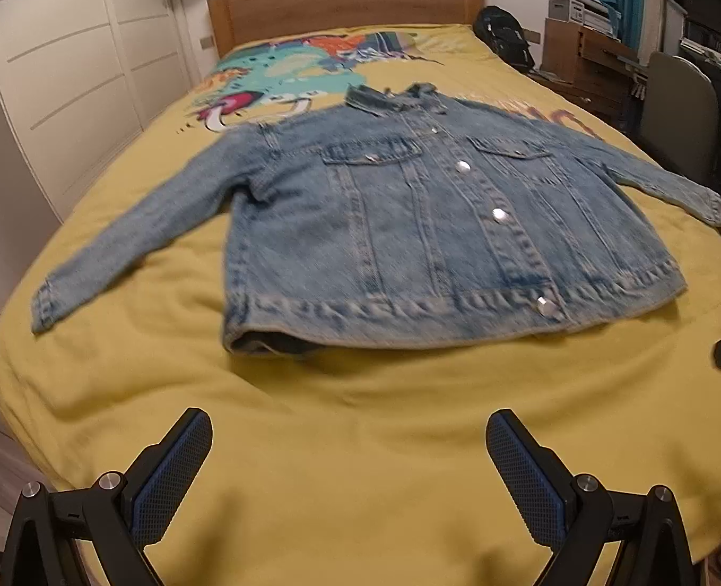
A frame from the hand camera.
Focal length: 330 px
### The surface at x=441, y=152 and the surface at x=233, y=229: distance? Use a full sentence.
The distance of the surface at x=441, y=152 from the surface at x=233, y=229 is about 28.2 cm.

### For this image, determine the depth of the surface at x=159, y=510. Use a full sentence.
Measured from the camera, the surface at x=159, y=510 is 6.1 cm away.

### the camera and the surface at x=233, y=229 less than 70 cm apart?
Yes

